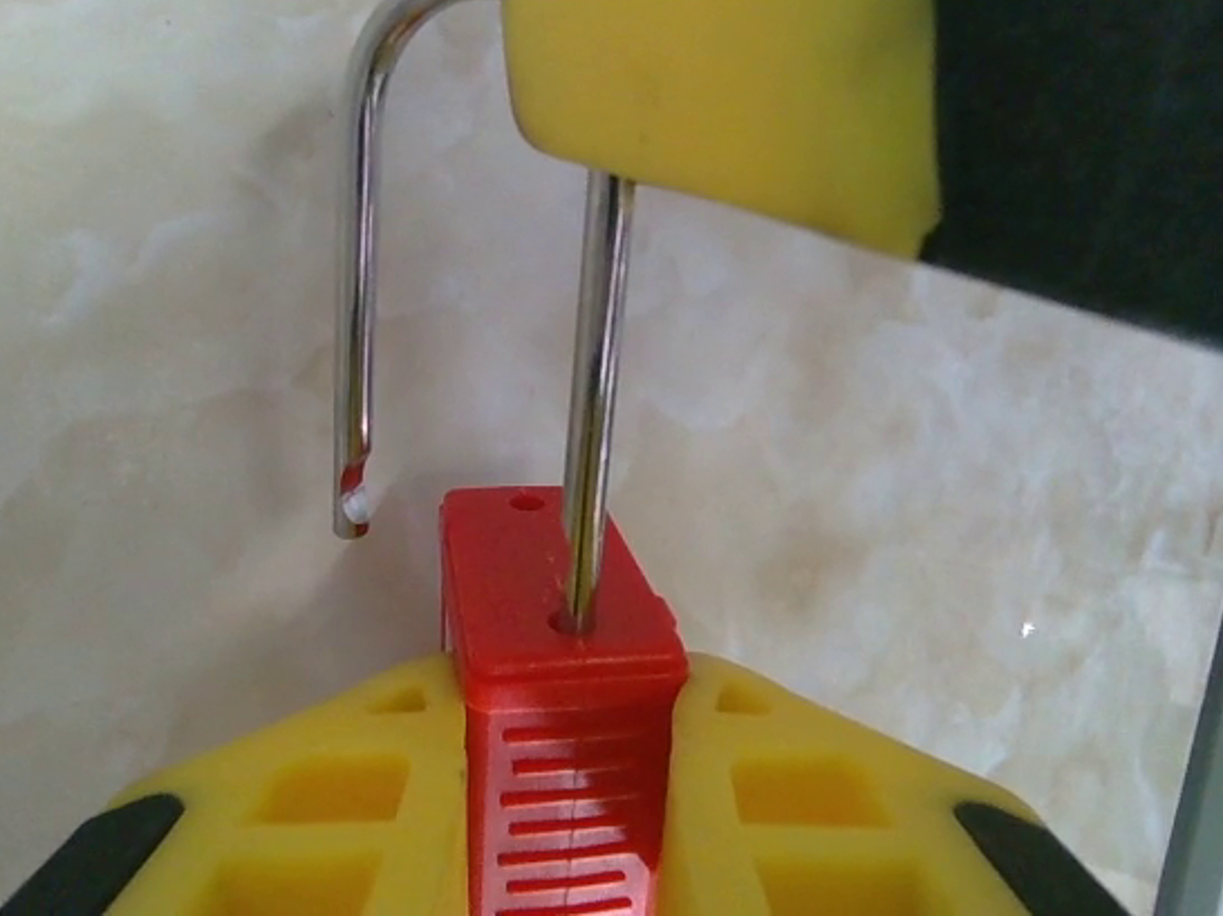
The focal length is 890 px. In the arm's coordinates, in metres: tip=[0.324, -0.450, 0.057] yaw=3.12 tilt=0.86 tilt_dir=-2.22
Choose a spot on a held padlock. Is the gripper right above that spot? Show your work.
Held padlock: at (556, 590)
Going straight down, the gripper lands at: (419, 673)
Offset right in the image ~ -0.004 m
Offset up in the image ~ 0.012 m
Image right, in the arm's axes = (cos(yaw), sin(yaw)) = (cos(3.12), sin(3.12)) = (-1.000, 0.022)
Image up, in the arm's axes = (-sin(yaw), cos(yaw)) = (-0.022, -1.000)
Move = offset right * image right + offset up * image up = -0.004 * (-1.000, 0.022) + 0.012 * (-0.022, -1.000) = (0.004, -0.012) m
Target = tip + move = (0.324, -0.450) + (0.004, -0.012) = (0.328, -0.462) m
Distance to move = sqrt(0.004**2 + (-0.012)**2) = 0.013 m
Lined up (within 0.02 m)? 0.013 < 0.02, so yes
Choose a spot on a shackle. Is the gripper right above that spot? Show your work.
Shackle: at (363, 245)
Going straight down, the gripper lands at: (419, 673)
Offset right in the image ~ -0.018 m
Offset up in the image ~ 0.053 m
Image right, in the arm's axes = (cos(yaw), sin(yaw)) = (cos(3.12), sin(3.12)) = (-1.000, 0.022)
Image up, in the arm's axes = (-sin(yaw), cos(yaw)) = (-0.022, -1.000)
Move = offset right * image right + offset up * image up = -0.018 * (-1.000, 0.022) + 0.053 * (-0.022, -1.000) = (0.017, -0.053) m
Target = tip + move = (0.324, -0.450) + (0.017, -0.053) = (0.341, -0.503) m
Distance to move = sqrt(0.017**2 + (-0.053)**2) = 0.056 m
Lined up (within 0.02 m)? 0.056 >= 0.02, so no
